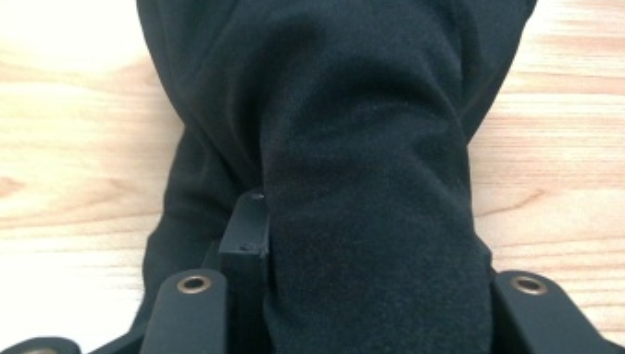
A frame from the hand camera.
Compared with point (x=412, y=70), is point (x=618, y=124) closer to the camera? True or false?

False

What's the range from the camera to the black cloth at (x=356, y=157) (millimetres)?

Around 70 mm.

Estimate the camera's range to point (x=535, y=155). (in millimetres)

About 159 mm.

